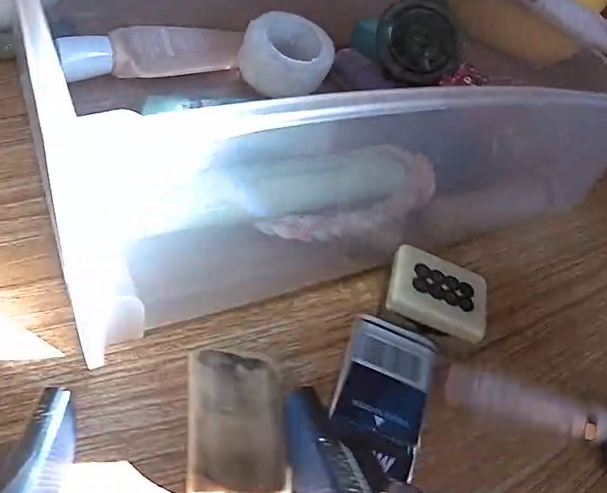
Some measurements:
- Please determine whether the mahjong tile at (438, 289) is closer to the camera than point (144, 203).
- No
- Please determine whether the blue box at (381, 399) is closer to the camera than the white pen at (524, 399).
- Yes
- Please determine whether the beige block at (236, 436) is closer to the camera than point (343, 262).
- Yes
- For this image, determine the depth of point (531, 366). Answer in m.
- 0.166m
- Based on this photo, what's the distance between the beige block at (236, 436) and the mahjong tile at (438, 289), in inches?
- 3.1in
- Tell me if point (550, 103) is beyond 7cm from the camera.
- Yes
